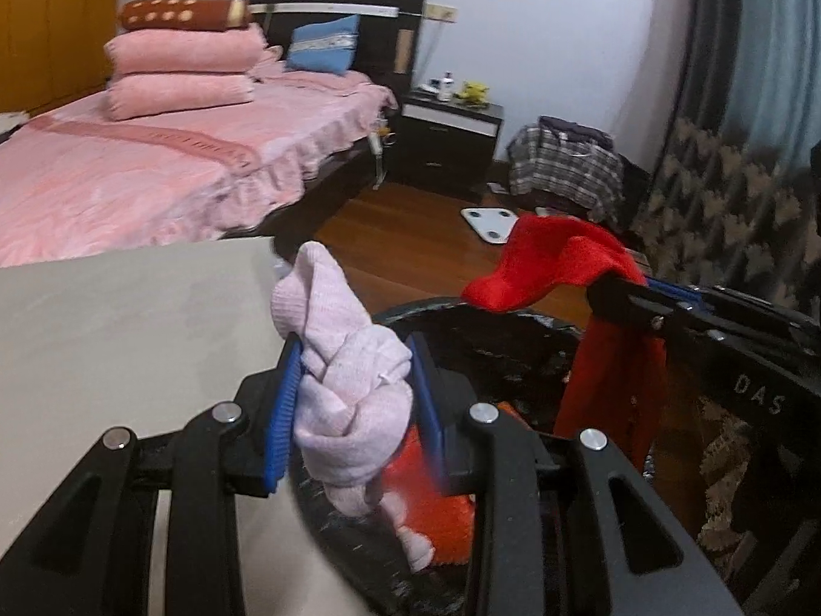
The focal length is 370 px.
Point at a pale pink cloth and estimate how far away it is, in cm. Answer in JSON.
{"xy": [353, 404], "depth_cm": 8.9}
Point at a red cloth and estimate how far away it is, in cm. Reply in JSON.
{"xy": [616, 387], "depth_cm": 12.6}
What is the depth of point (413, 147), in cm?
178.6
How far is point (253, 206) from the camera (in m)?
0.98
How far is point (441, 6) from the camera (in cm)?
167.7
